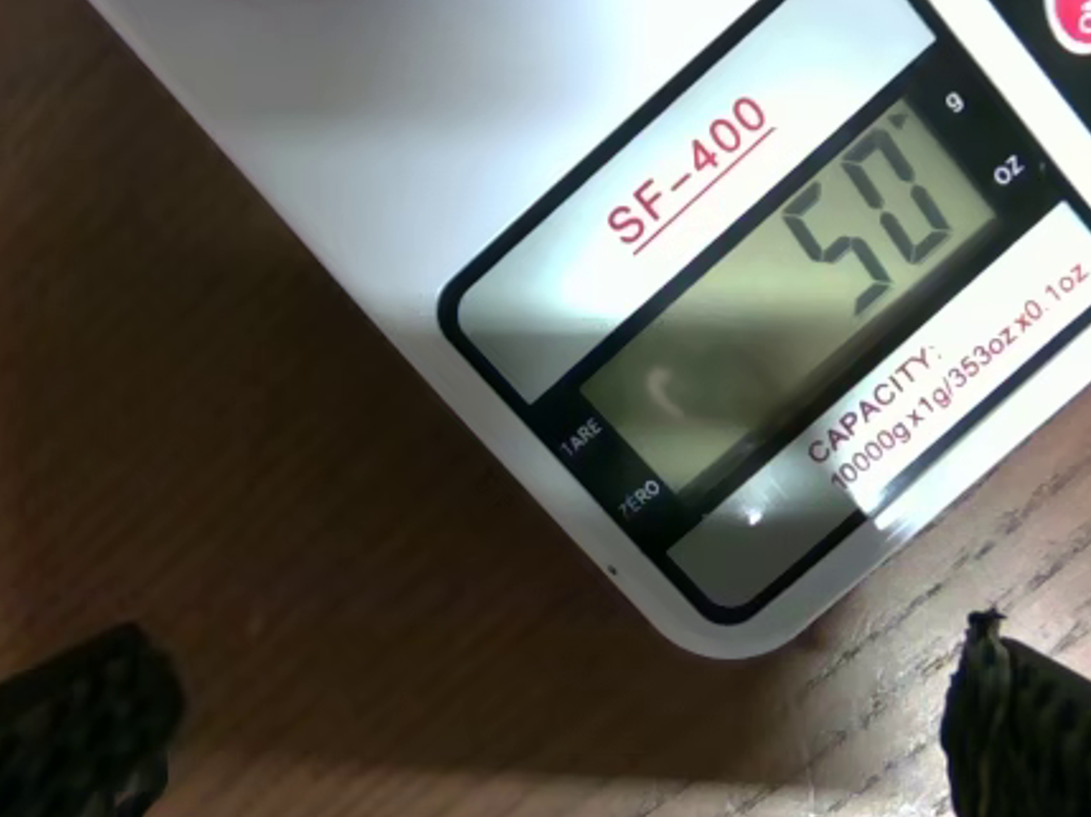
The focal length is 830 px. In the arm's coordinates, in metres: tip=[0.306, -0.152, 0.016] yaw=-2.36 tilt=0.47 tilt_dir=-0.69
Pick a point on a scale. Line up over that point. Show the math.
Scale: pixel (756, 202)
Spot straight below the gripper: (571, 626)
Offset right in the image ~ 0.022 m
Offset up in the image ~ 0.057 m
Image right, in the arm's axes = (cos(yaw), sin(yaw)) = (cos(-2.36), sin(-2.36)) = (-0.710, -0.704)
Image up, in the arm's axes = (-sin(yaw), cos(yaw)) = (0.704, -0.710)
Move = offset right * image right + offset up * image up = 0.022 * (-0.710, -0.704) + 0.057 * (0.704, -0.710) = (0.025, -0.056) m
Target = tip + move = (0.306, -0.152) + (0.025, -0.056) = (0.331, -0.208) m
Distance to move = sqrt(0.025**2 + (-0.056)**2) = 0.061 m
Lined up before moving (within 0.02 m)? 0.061 >= 0.02, so no
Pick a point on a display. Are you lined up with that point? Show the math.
Display: pixel (802, 293)
Spot straight below the gripper: (571, 626)
Offset right in the image ~ 0.029 m
Offset up in the image ~ 0.046 m
Image right, in the arm's axes = (cos(yaw), sin(yaw)) = (cos(-2.36), sin(-2.36)) = (-0.710, -0.704)
Image up, in the arm's axes = (-sin(yaw), cos(yaw)) = (0.704, -0.710)
Move = offset right * image right + offset up * image up = 0.029 * (-0.710, -0.704) + 0.046 * (0.704, -0.710) = (0.012, -0.053) m
Target = tip + move = (0.306, -0.152) + (0.012, -0.053) = (0.318, -0.205) m
Distance to move = sqrt(0.012**2 + (-0.053)**2) = 0.054 m
Lined up (within 0.02 m)? 0.054 >= 0.02, so no
